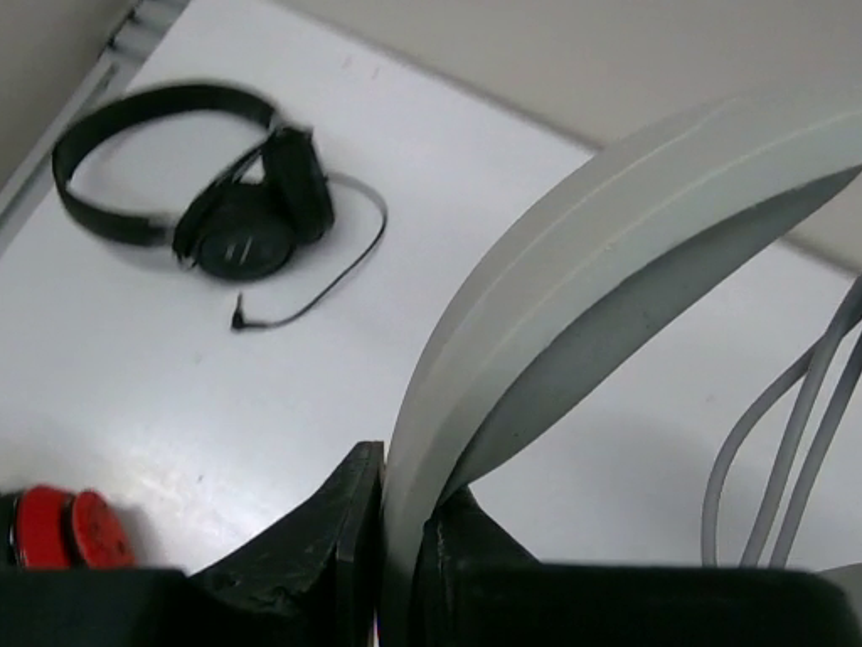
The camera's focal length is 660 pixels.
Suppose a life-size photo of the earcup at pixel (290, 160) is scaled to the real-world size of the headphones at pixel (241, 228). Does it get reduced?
no
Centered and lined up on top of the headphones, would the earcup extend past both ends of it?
no
